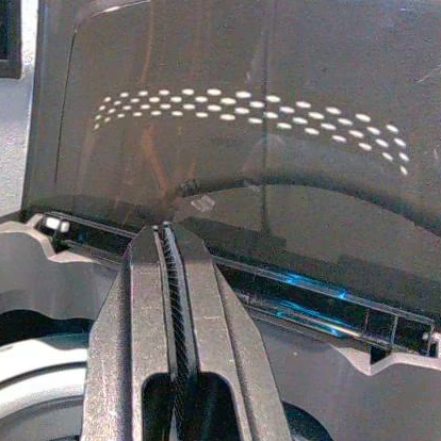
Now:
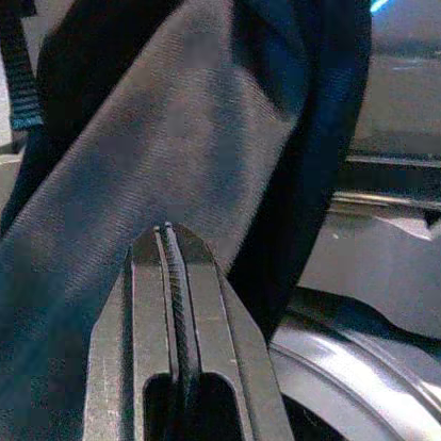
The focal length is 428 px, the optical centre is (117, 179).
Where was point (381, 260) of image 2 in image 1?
[330, 382]
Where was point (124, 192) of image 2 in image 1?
hidden
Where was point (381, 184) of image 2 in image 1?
[337, 315]
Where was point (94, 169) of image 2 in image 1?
hidden
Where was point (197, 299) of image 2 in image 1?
on the gripper
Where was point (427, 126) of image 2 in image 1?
[380, 269]
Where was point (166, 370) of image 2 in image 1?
on the gripper
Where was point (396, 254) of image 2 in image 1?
[342, 379]
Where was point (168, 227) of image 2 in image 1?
on the gripper
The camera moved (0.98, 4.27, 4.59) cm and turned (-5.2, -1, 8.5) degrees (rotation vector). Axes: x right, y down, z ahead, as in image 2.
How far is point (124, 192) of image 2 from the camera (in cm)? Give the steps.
Same point in image 1: hidden, so can't triangulate
Depth: about 12.3 cm
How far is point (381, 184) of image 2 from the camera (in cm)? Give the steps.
Same point in image 1: (337, 315)
Lens distortion: small
Without the rotation = (337, 315) rotated by (5.2, 1, -8.5) degrees = (357, 241)
Disparity in y = 241 - 184 = 57 px
Pixels from centre = 241 - 179 = 62 px
Depth = (focal length * move down - pixels from centre * move ahead) / disparity = (428 * 4.27 - 62 * 4.59) / 57 = (1827.56 - 284.58) / 57 = 1542.98 / 57 = 27.1 cm
